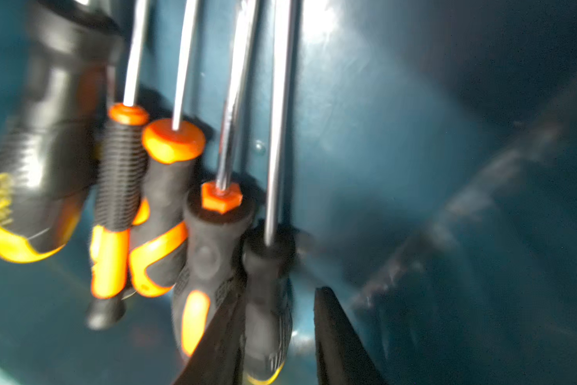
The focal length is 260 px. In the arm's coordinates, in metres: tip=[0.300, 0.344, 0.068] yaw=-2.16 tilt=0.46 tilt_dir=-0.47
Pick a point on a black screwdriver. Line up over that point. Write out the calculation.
Black screwdriver: pixel (267, 299)
Spot straight below the gripper: (291, 293)
Error right in the picture ≈ -0.009 m
Error up in the picture ≈ 0.001 m
Picture right, in the arm's axes = (cos(yaw), sin(yaw)) = (cos(-2.16), sin(-2.16)) = (-0.556, -0.831)
Picture up, in the arm's axes = (-sin(yaw), cos(yaw)) = (0.831, -0.556)
Move = error right × picture right + error up × picture up = -0.009 × (-0.556, -0.831) + 0.001 × (0.831, -0.556) = (0.006, 0.007) m
New position = tip + move = (0.300, 0.344) + (0.006, 0.007) = (0.306, 0.351) m
Length of the move = √(0.006² + 0.007²) = 0.009 m
Lined up before moving (within 0.02 m)? 0.009 < 0.02, so yes
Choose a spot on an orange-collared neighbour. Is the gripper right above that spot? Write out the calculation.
Orange-collared neighbour: pixel (210, 258)
Spot straight below the gripper: (291, 293)
Error right in the picture ≈ -0.029 m
Error up in the picture ≈ 0.018 m
Picture right, in the arm's axes = (cos(yaw), sin(yaw)) = (cos(-2.16), sin(-2.16)) = (-0.556, -0.831)
Picture up, in the arm's axes = (-sin(yaw), cos(yaw)) = (0.831, -0.556)
Move = error right × picture right + error up × picture up = -0.029 × (-0.556, -0.831) + 0.018 × (0.831, -0.556) = (0.031, 0.014) m
New position = tip + move = (0.300, 0.344) + (0.031, 0.014) = (0.331, 0.358) m
Length of the move = √(0.031² + 0.014²) = 0.034 m
Lined up (within 0.02 m)? 0.034 ≥ 0.02, so no
